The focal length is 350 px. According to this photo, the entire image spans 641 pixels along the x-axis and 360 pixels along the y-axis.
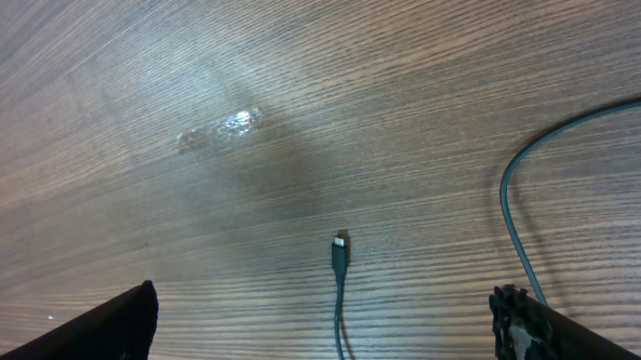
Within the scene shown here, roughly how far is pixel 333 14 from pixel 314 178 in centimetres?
11.5

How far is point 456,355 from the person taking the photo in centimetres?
26.4

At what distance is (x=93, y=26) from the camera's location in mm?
306

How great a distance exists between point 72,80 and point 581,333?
410mm

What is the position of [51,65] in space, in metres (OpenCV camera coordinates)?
(-0.260, -0.111, 0.339)

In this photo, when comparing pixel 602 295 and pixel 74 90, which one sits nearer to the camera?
pixel 602 295

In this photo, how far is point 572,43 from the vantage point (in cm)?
18.5

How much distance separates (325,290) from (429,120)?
0.526 ft

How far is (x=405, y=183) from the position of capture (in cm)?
24.1

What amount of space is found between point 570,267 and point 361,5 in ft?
0.694

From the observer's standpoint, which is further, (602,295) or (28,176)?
(28,176)

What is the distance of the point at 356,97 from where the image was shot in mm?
238

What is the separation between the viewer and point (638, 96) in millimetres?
181

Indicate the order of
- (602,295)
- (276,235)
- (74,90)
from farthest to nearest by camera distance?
1. (74,90)
2. (276,235)
3. (602,295)

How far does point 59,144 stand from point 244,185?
225 mm

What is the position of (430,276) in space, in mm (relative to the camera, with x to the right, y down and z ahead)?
(80, 70, 254)

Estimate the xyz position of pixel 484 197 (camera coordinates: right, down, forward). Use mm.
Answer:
(106, 11, 225)

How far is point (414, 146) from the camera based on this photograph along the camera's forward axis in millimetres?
232

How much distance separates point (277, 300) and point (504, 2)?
0.278 metres

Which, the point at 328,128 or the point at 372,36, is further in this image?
the point at 328,128

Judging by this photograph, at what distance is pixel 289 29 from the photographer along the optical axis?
0.242 m

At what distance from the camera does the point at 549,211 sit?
0.213m

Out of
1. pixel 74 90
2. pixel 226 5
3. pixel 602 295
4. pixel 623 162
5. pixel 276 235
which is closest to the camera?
pixel 623 162
